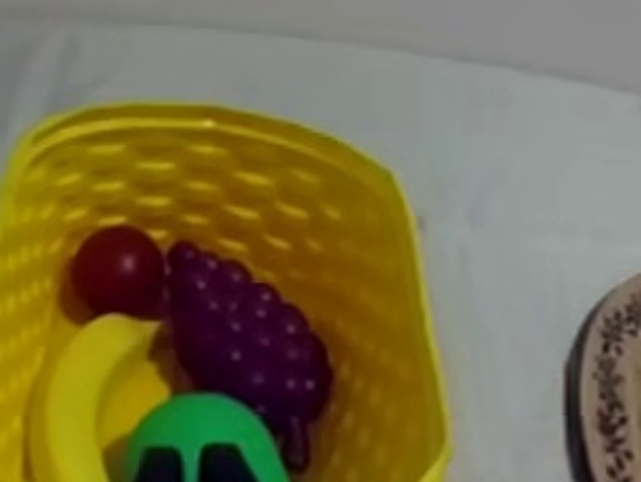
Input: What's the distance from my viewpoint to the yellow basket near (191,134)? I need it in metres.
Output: 0.409 m
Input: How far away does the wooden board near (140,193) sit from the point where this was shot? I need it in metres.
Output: This photo doesn't show any wooden board.
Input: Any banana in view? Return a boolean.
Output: true
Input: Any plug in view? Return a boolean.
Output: false
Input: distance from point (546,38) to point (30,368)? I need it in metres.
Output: 0.558 m
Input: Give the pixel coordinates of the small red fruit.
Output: (117,269)
